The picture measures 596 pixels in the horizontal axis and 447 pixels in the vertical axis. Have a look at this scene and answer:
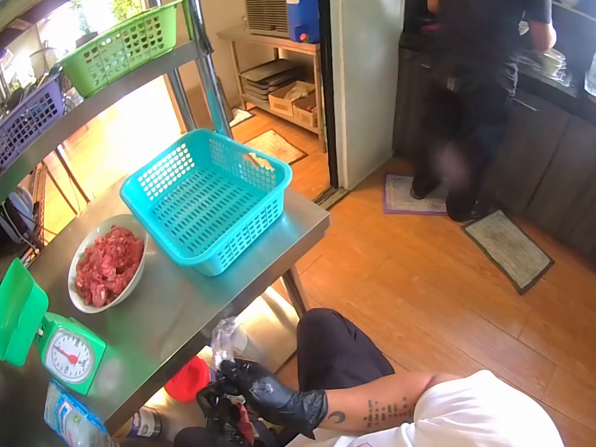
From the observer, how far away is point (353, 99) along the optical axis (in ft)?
4.177

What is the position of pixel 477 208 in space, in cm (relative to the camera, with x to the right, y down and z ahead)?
(97.1, -8.3, 142.1)

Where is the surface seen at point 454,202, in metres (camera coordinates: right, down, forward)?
(0.830, -0.115, 1.439)

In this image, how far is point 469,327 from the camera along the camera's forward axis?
42.08 inches

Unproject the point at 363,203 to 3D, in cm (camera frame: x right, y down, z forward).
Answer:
(37.1, -11.4, 167.0)

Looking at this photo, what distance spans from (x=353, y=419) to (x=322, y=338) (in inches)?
12.00

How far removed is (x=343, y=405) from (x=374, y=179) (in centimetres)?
160.9

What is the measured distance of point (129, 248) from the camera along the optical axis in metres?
0.520

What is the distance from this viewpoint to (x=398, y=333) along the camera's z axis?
1126mm

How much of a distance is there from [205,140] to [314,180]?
1.197 meters

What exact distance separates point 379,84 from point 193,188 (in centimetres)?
108.1

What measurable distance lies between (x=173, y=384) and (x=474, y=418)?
33.86 inches

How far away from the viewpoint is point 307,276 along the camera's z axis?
4.676ft

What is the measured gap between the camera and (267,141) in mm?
2207

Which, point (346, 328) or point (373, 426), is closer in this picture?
point (373, 426)

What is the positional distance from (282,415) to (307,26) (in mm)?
1524

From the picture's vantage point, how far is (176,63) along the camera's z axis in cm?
50.5

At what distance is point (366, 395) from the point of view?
0.354 m

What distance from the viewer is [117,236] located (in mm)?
533
